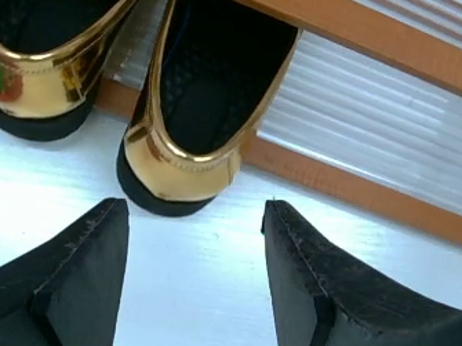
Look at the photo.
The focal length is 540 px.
teleop check: sideways distance from claw to the loafer near x=222, y=54 (millimetres)? Use signs: + is left. -> -10
From where this photo was taken, how far away is the loafer near x=222, y=54 (millimetres)? -> 291
